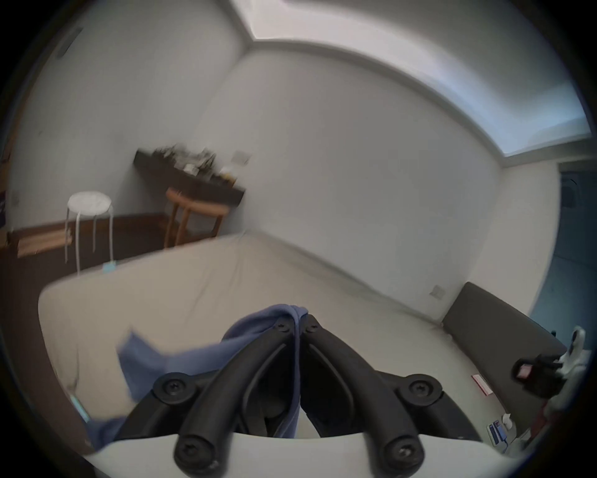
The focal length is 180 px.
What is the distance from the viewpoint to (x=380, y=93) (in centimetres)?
113.1

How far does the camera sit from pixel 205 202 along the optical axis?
1.039 meters

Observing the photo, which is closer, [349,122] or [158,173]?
[158,173]

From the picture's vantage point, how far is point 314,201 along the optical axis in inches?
54.90

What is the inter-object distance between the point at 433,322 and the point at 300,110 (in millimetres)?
2356

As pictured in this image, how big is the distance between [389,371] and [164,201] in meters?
2.353

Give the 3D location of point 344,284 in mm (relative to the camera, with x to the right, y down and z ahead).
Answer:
(320, 320, 1208)

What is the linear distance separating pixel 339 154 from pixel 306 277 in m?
0.994

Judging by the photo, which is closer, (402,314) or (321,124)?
(402,314)

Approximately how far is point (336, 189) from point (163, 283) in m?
1.281

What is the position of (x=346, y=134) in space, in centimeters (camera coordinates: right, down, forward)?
(38.9, -87.1, 126.3)

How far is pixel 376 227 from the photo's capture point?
1.332 m

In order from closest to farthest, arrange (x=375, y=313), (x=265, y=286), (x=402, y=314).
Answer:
(x=265, y=286) < (x=375, y=313) < (x=402, y=314)

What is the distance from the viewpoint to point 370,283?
4.588ft

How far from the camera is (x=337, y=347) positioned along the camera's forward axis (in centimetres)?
6.7

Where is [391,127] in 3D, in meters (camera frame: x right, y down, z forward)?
(0.786, -0.955, 1.179)

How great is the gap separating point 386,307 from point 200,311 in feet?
3.991

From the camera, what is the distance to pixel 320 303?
80.4cm

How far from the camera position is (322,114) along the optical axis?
4.155 feet

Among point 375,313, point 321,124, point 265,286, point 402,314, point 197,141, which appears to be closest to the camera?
point 265,286

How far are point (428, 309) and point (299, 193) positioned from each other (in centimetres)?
162.8

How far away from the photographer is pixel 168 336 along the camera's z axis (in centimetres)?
29.3
